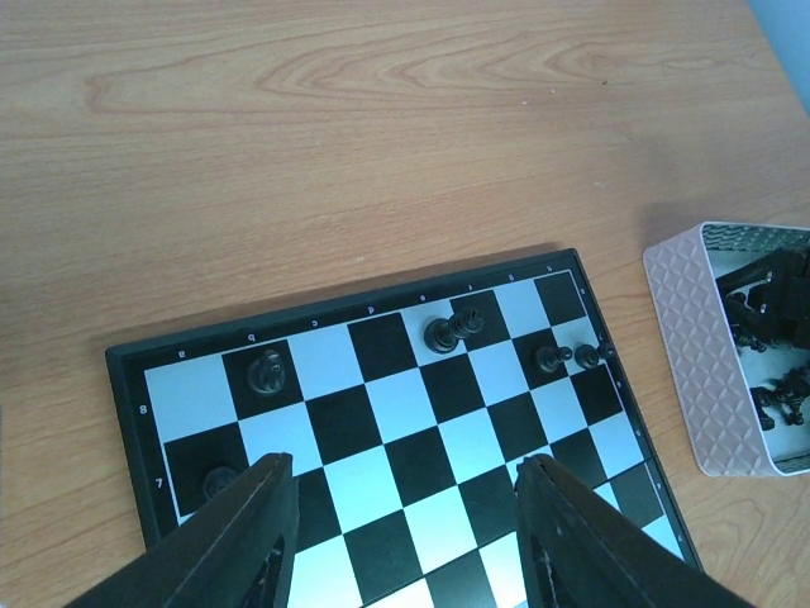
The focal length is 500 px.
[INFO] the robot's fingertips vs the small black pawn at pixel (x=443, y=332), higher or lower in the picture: lower
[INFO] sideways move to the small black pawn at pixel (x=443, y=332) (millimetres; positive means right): 19
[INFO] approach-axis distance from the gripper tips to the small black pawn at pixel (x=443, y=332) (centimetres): 16.1
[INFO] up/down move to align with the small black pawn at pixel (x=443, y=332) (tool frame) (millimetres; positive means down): 51
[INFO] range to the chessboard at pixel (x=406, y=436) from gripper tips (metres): 0.159
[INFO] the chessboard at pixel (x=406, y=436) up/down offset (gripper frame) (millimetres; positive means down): 94
